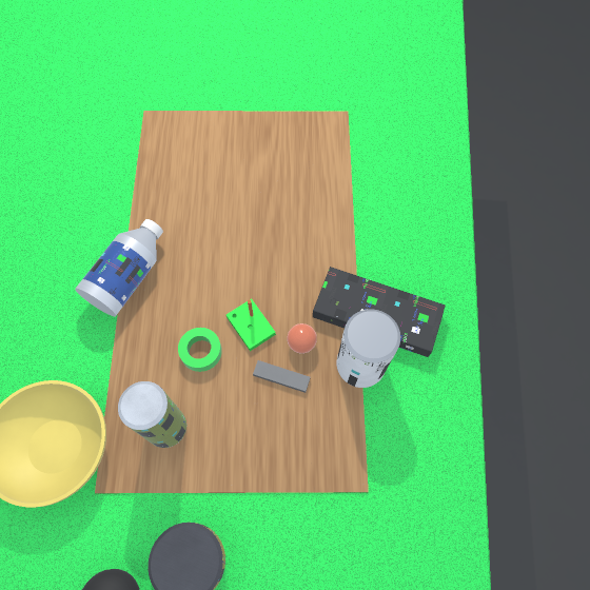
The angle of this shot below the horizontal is 67°.
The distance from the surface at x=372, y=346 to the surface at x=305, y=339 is 11.8 cm.
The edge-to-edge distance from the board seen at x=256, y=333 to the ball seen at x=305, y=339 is 1.9 cm.
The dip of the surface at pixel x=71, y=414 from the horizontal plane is 27°.
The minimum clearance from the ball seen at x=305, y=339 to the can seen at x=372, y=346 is 3.2 cm.
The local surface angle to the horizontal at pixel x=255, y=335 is 1°.
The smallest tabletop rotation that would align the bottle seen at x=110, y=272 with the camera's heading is 29°.
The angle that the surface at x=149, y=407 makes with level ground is 0°.
